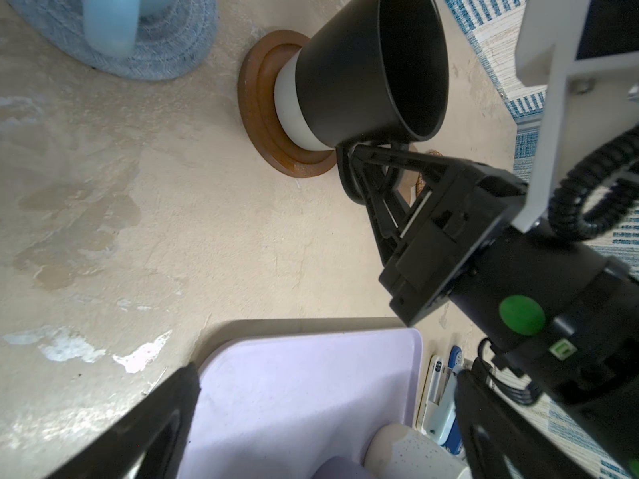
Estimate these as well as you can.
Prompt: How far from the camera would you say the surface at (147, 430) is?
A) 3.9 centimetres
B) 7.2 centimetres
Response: B)

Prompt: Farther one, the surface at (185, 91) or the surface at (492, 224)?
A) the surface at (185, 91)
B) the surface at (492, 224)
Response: A)

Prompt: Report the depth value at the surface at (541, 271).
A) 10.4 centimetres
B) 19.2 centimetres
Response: A)

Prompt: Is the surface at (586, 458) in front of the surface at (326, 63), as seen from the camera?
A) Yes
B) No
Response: B)

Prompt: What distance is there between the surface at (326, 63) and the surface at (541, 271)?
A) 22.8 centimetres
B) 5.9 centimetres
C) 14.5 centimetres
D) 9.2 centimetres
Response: C)

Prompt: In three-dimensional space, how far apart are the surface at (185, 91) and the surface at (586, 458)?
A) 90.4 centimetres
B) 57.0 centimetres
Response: A)

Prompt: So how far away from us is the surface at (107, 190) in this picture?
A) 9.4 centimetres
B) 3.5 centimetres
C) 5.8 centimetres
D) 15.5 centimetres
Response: D)

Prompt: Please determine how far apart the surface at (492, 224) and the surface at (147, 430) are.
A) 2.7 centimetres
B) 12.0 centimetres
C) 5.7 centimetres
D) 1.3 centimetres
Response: B)

